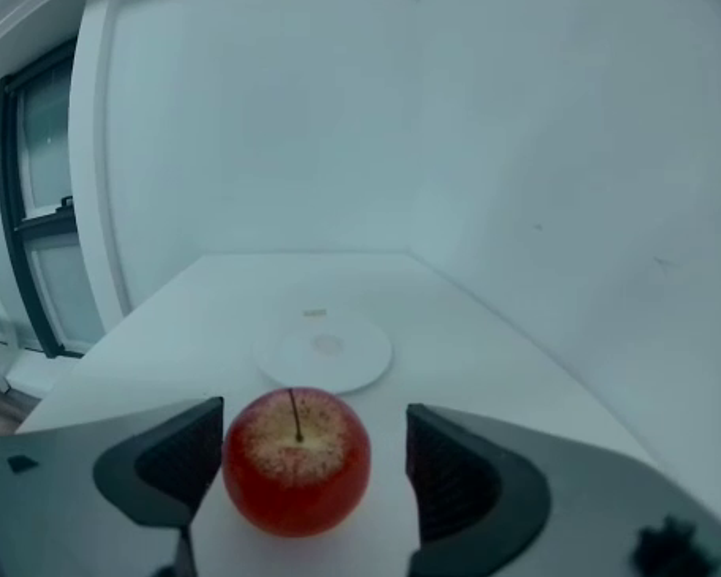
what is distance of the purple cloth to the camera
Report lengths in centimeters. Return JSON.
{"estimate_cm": null}
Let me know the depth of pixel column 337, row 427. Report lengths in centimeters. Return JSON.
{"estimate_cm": 7.1}
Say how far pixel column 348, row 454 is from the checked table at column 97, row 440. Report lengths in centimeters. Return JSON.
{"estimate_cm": null}
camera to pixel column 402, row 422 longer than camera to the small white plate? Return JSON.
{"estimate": false}
